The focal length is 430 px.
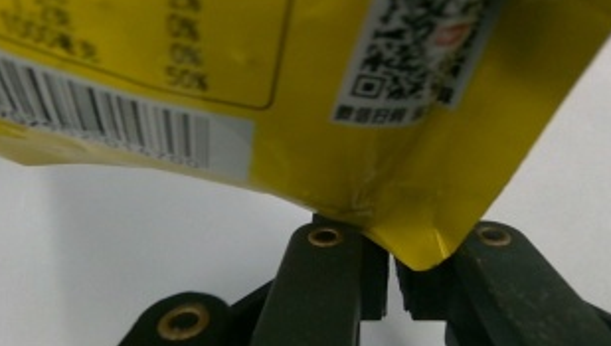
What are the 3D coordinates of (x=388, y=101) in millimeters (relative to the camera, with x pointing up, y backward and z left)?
(8, -49, -10)

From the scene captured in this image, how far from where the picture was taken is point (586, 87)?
139 mm

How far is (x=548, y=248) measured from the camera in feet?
0.370

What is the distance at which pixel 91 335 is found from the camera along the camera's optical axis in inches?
5.13

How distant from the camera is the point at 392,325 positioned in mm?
112

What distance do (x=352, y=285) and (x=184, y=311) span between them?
0.024 m

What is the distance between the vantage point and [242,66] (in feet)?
0.153

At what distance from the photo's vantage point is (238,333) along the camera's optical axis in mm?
63

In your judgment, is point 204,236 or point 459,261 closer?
point 459,261

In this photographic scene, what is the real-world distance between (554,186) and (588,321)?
0.082m

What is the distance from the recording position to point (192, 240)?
14.1 cm

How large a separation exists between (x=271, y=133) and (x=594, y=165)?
11.5cm

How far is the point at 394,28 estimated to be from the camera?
0.041 m

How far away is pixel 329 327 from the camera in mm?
54

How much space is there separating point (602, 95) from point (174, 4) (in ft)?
0.485

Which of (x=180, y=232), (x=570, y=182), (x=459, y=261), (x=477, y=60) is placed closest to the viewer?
(x=477, y=60)

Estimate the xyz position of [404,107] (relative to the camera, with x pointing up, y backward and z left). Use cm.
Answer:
(0.8, -5.0, -1.2)

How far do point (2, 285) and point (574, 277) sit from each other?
169 millimetres

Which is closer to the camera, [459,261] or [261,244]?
[459,261]

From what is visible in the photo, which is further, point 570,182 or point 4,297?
point 4,297

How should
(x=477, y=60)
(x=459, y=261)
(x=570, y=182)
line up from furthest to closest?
(x=570, y=182) > (x=459, y=261) > (x=477, y=60)

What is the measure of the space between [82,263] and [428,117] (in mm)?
131

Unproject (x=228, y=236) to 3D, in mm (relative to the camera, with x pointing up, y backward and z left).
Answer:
(-20, -139, 24)
